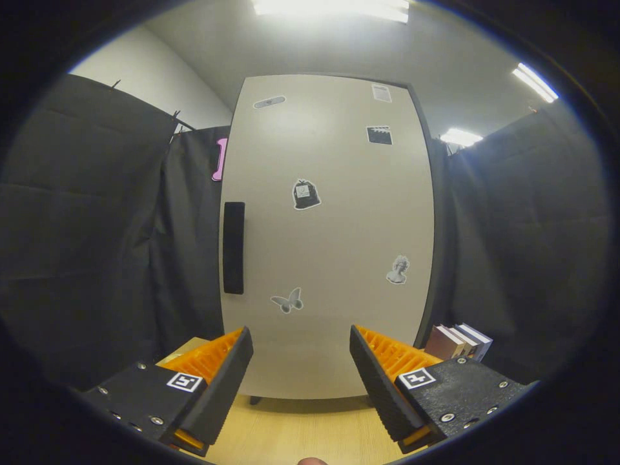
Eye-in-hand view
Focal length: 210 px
**Question:** What's the distance to the surface at (x=464, y=196) from the camera position (metres)? Number only.
**Answer:** 0.97

**Question:** Camera-to-surface at (x=437, y=304) range (metres)? Number only.
**Answer:** 0.90

**Question:** Find the depth of the surface at (x=468, y=230). Measure in metres. Number only.
**Answer:** 0.92

**Question:** Give an estimate of the distance between the surface at (x=456, y=215) and the surface at (x=468, y=230). Measure in metres. Number only.
**Answer:** 0.12

**Question:** The surface at (x=128, y=290) nearer to the lens than the surface at (x=173, y=121)?
**Answer:** Yes

**Question:** Say the depth of the surface at (x=456, y=215). Measure in metres. Number only.
**Answer:** 0.99

